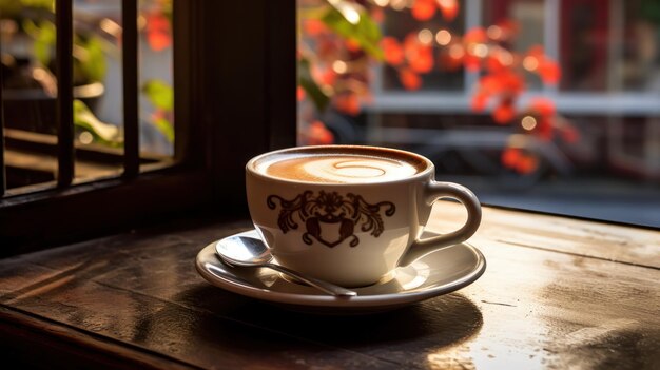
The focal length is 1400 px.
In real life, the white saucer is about 0.146 meters long.
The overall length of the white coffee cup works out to 0.120 meters.
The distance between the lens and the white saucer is 0.698 meters.
